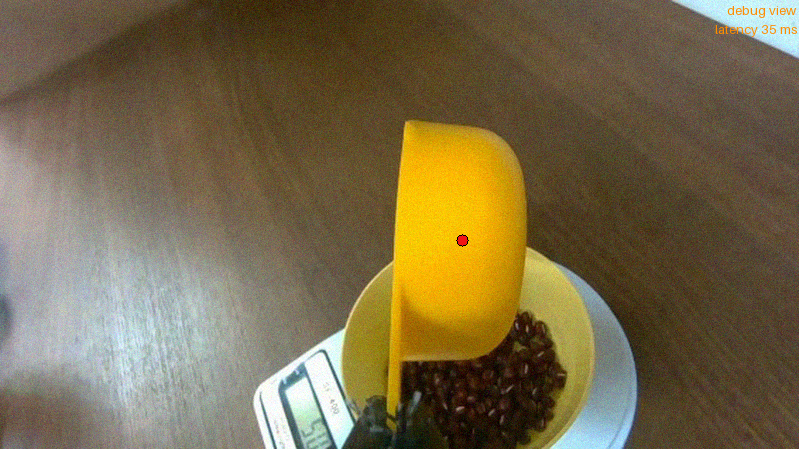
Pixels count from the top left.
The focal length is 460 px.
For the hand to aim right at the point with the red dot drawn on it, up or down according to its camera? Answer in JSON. {"answer": "up"}
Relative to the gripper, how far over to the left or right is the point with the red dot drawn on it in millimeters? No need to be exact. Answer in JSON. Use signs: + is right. {"right_mm": 13}
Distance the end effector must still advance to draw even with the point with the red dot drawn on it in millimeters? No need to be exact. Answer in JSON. {"answer_mm": 19}
